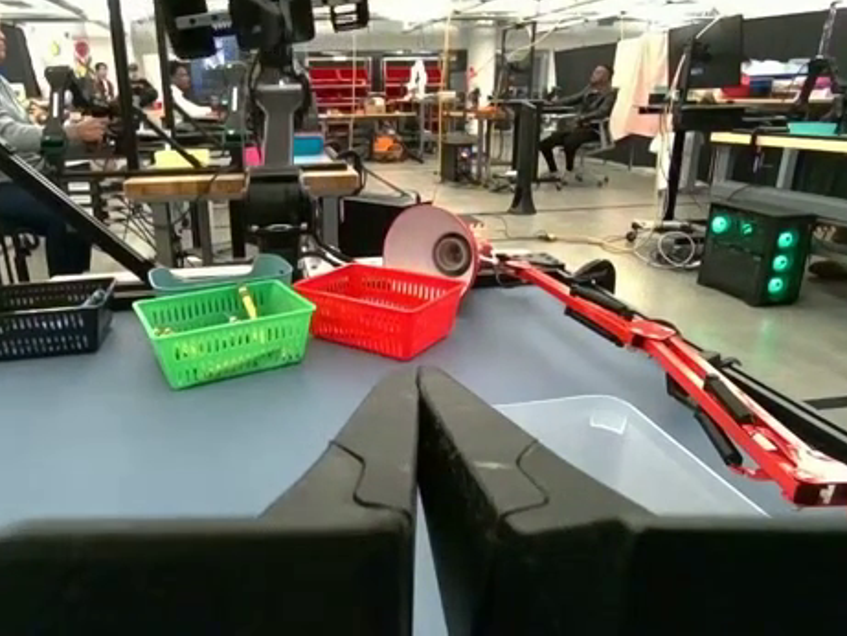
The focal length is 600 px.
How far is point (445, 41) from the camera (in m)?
4.689
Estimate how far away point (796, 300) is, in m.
2.857
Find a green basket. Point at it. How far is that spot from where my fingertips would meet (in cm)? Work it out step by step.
Where the fingertips would meet: pixel (410, 404), depth ≈ 10.9 cm
Green basket: pixel (212, 348), depth ≈ 52.1 cm
Forward = object depth − fingertip depth = 52.1 − 10.9 = 41.2 cm
Right of the fingertips ≈ -13.2 cm
Down from the fingertips ≈ 2.2 cm
Distance = √(forward² + right² + down²) = √(41.2² + (-13.2)² + 2.2²) = 43.3 cm
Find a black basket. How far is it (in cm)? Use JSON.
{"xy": [35, 320], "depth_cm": 58.4}
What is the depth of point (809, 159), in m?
2.919
